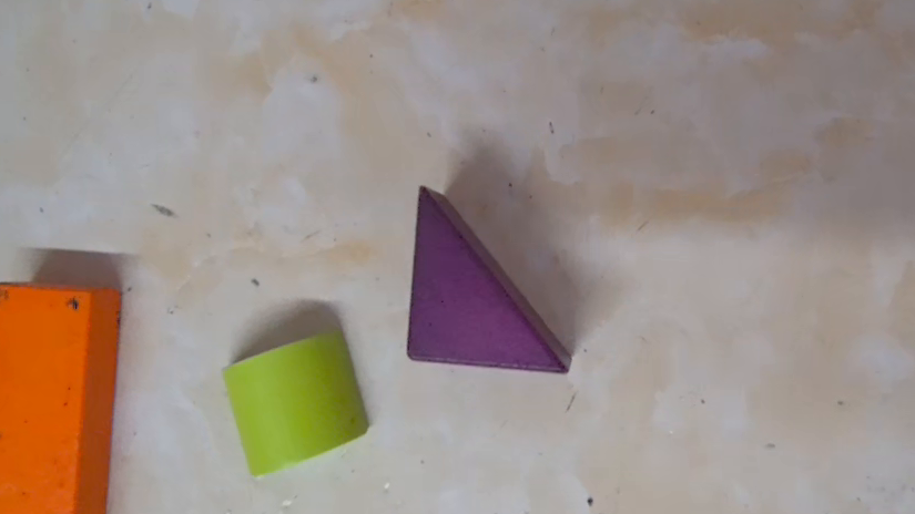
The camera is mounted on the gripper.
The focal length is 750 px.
Q: open gripper how much for the lime stub seen at (296, 401)?
A: about 0.034 m
Q: How far does the camera sit from the lime stub seen at (296, 401)?
A: about 0.209 m
Q: From this vantage point, how far off is the purple triangle seen at (471, 300)?
A: about 0.194 m
